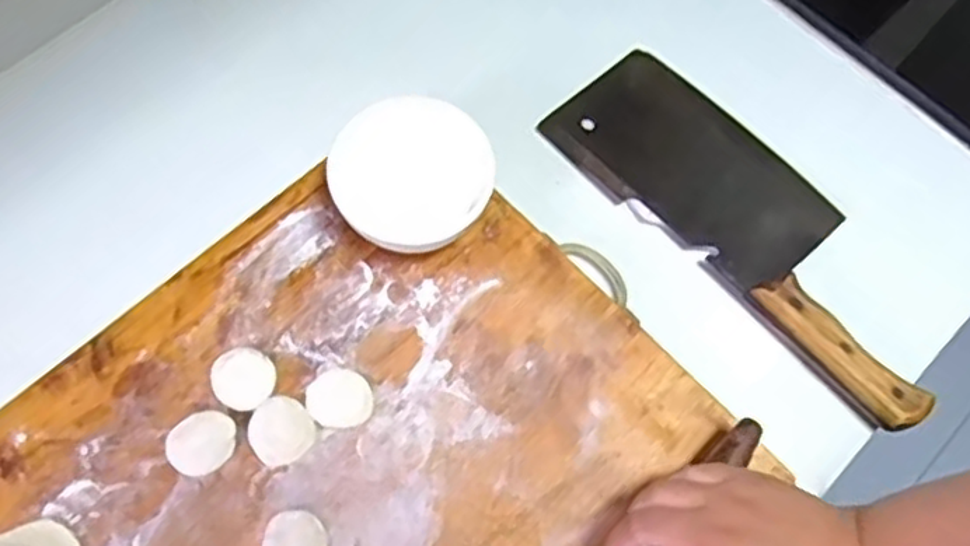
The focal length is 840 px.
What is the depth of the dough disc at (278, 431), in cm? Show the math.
Opposite edges: (253, 450), (307, 410)
Physical size ≈ 3.9 cm
Size in the image = √((307 - 253)² + (450 - 410)²) = 67 px
Depth = focal length · physical size / size in the image = 840 · 3.9 / 67 = 48.9 cm
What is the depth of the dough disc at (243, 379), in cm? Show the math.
Opposite edges: (209, 379), (276, 379)
Physical size ≈ 4.0 cm
Size in the image = 276 - 209 = 67 px
Depth = focal length · physical size / size in the image = 840 · 4.0 / 67 = 50.1 cm
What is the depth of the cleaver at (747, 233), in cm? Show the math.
Opposite edges: (579, 91), (935, 403)
Physical size ≈ 32.1 cm
Size in the image = √((935 - 579)² + (403 - 91)²) = 473 px
Depth = focal length · physical size / size in the image = 840 · 32.1 / 473 = 57.0 cm
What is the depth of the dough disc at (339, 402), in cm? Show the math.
Opposite edges: (304, 398), (373, 398)
Physical size ≈ 4.1 cm
Size in the image = 373 - 304 = 69 px
Depth = focal length · physical size / size in the image = 840 · 4.1 / 69 = 49.9 cm
